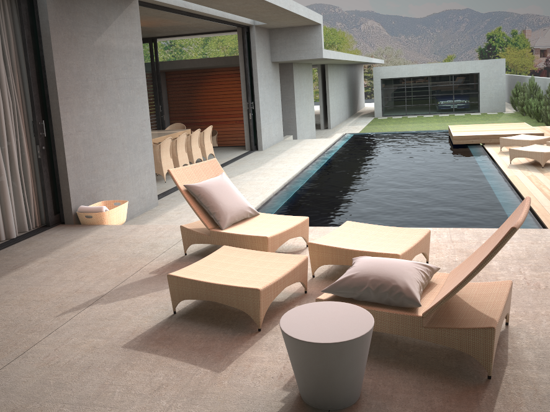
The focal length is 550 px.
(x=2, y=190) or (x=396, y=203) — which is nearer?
(x=2, y=190)

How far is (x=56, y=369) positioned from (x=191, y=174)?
7.98ft

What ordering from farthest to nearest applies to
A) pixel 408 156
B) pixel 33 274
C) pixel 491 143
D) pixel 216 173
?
pixel 491 143
pixel 408 156
pixel 216 173
pixel 33 274

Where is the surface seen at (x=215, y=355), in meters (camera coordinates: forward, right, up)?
(3.37, -0.36, -0.89)

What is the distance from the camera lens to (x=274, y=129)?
51.5 feet

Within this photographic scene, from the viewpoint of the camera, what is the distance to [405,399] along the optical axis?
2813 millimetres

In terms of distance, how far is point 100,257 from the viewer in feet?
17.7

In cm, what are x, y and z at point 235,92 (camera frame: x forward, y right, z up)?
(1898, -138, 397)

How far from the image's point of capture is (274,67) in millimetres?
15693

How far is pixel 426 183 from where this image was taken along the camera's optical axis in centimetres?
922

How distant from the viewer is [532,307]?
3715 millimetres

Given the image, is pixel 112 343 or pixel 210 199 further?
pixel 210 199

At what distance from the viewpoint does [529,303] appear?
3776 mm

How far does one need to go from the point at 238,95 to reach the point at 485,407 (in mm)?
17118

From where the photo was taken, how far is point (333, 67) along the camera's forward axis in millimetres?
25918

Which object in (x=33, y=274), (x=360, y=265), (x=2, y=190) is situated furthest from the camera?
(x=2, y=190)

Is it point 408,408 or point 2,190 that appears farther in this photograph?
point 2,190

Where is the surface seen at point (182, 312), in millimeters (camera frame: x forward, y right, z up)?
(4009, -661, -758)

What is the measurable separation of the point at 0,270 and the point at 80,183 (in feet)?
6.13

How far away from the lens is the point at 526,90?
24.0m

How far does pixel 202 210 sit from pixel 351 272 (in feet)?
7.01

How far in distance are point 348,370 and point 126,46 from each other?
6501 mm

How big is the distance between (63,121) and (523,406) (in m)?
5.65
